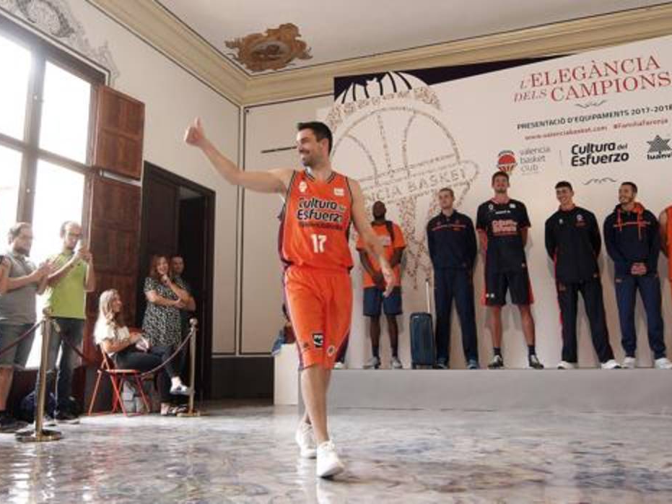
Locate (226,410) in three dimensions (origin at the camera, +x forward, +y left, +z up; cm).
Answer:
(569, 93, -135)

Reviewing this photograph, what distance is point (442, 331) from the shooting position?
6.23 meters

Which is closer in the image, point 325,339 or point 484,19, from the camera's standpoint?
point 325,339

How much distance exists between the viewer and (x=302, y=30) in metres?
7.40

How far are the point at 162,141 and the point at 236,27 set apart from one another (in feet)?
4.97

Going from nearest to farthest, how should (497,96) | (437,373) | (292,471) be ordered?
1. (292,471)
2. (437,373)
3. (497,96)

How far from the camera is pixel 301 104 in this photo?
8321 mm

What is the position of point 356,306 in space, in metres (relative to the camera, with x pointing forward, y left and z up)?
(7.01, -0.22, -0.58)

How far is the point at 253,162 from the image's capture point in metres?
8.44

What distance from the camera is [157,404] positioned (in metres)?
5.57

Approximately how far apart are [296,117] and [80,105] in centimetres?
284

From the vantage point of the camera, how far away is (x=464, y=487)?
6.81 feet

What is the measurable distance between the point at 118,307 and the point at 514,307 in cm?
364

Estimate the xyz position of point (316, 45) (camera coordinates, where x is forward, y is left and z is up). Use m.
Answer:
(7.73, 0.22, 2.41)

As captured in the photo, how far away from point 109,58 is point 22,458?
14.8 ft

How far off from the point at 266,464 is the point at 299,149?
50.3 inches

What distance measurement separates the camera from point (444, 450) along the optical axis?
9.61ft

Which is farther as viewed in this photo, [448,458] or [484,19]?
[484,19]

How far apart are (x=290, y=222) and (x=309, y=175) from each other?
0.75ft

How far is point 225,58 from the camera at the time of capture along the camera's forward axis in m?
7.99

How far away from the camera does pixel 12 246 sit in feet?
14.9

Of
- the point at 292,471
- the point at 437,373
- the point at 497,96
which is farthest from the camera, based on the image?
the point at 497,96
